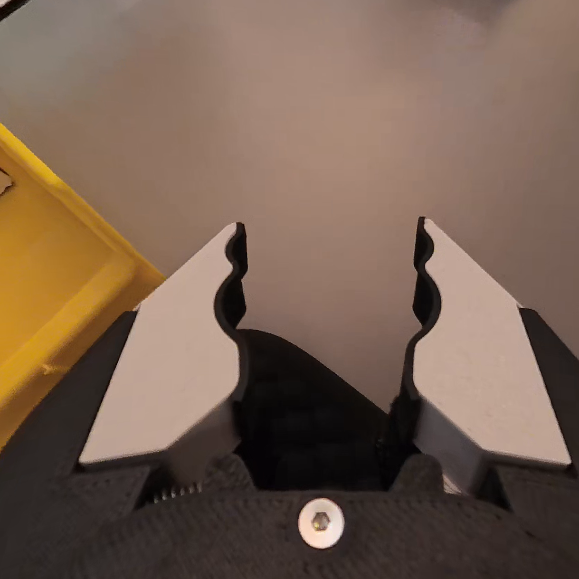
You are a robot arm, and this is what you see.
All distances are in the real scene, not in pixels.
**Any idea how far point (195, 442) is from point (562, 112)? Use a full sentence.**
The distance of point (195, 442) from point (562, 112) is about 0.292 meters.

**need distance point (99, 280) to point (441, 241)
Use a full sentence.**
The straight-line distance between point (99, 280) and point (441, 241) is 0.161 meters.

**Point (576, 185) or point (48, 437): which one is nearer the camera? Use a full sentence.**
Point (576, 185) and point (48, 437) differ in depth, and the closer of them is point (48, 437).

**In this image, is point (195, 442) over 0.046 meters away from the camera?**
yep

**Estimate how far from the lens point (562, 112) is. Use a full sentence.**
Looking through the camera, point (562, 112) is about 0.227 meters away.

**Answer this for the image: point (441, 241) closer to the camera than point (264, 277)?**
yep

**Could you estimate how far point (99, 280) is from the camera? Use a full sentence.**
Point (99, 280) sits 0.197 meters from the camera.

